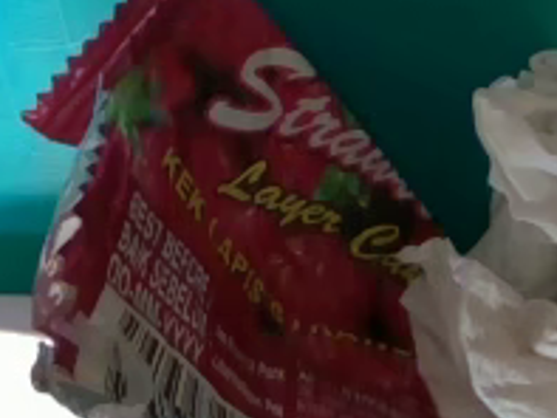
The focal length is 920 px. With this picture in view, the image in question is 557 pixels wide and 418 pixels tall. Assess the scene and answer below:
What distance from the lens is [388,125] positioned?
0.132m

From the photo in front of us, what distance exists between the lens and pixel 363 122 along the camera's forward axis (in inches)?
5.25

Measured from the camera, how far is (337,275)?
0.403ft

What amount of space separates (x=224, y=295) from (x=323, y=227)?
0.065 ft

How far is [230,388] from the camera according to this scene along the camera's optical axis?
3.94 inches

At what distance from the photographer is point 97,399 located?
81 mm

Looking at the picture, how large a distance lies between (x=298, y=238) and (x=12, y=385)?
0.263 feet

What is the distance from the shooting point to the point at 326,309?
0.121 m

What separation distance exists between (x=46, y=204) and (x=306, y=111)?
0.056m

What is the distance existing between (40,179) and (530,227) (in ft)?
0.288

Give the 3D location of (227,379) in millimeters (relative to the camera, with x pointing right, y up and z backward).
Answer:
(-5, -18, -100)

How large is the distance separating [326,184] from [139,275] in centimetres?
3.7

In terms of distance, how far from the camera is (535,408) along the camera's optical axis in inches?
3.80

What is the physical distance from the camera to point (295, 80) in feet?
0.397

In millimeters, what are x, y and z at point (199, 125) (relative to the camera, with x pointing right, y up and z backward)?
(-10, 10, -111)

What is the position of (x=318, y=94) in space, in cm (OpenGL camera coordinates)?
(0.5, 1.5, -12.3)

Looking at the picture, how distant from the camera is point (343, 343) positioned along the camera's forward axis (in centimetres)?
12.0
